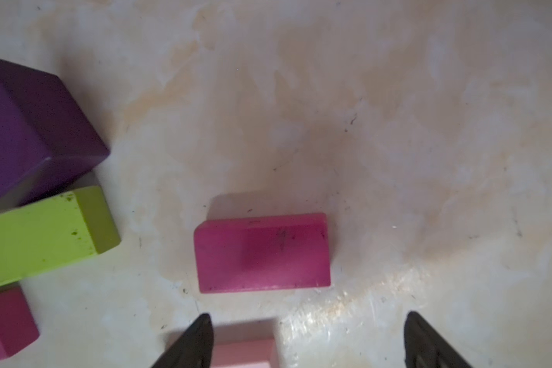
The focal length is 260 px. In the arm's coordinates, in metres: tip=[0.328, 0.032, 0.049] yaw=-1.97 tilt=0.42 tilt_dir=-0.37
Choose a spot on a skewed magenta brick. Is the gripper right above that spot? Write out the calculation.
Skewed magenta brick: pixel (268, 252)
Spot straight below the gripper: (307, 285)
Gap right in the picture: about -0.018 m
Gap up in the picture: about 0.020 m
Picture right, in the arm's axes = (cos(yaw), sin(yaw)) = (cos(-1.97), sin(-1.97)) = (-0.389, -0.921)
Picture up, in the arm's axes = (-sin(yaw), cos(yaw)) = (0.921, -0.389)
Move = gap right * picture right + gap up * picture up = -0.018 * (-0.389, -0.921) + 0.020 * (0.921, -0.389) = (0.025, 0.009) m
New position = tip + move = (0.328, 0.032) + (0.025, 0.009) = (0.353, 0.041) m
Distance to move = sqrt(0.025^2 + 0.009^2) = 0.027 m
Lined up (within 0.02 m)? 0.027 >= 0.02, so no
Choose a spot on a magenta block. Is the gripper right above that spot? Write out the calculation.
Magenta block: pixel (5, 331)
Spot straight below the gripper: (307, 285)
Gap right in the picture: about -0.145 m
Gap up in the picture: about -0.018 m
Picture right, in the arm's axes = (cos(yaw), sin(yaw)) = (cos(-1.97), sin(-1.97)) = (-0.389, -0.921)
Picture up, in the arm's axes = (-sin(yaw), cos(yaw)) = (0.921, -0.389)
Move = gap right * picture right + gap up * picture up = -0.145 * (-0.389, -0.921) + (-0.018) * (0.921, -0.389) = (0.040, 0.141) m
New position = tip + move = (0.328, 0.032) + (0.040, 0.141) = (0.368, 0.173) m
Distance to move = sqrt(0.040^2 + 0.141^2) = 0.147 m
Lined up (within 0.02 m)? 0.147 >= 0.02, so no
